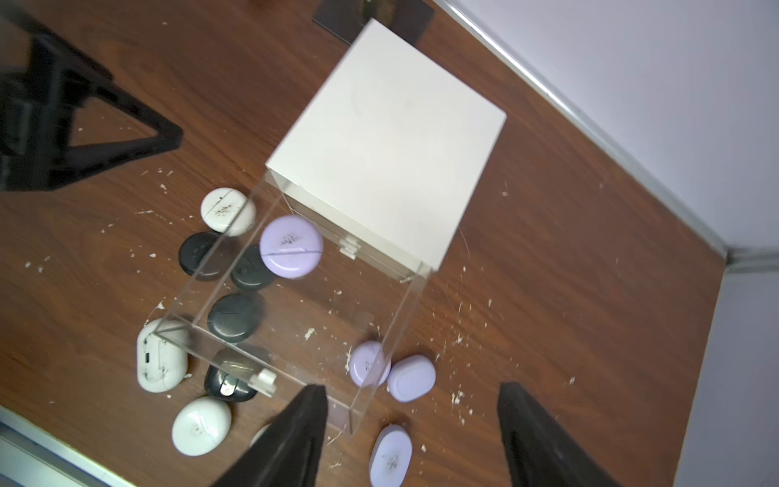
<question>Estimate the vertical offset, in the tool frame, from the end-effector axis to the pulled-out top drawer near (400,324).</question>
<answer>down by 15.8 cm</answer>
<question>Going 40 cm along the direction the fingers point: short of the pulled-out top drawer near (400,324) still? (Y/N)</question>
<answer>N</answer>
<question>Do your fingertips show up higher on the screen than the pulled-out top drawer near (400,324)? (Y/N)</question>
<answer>N</answer>
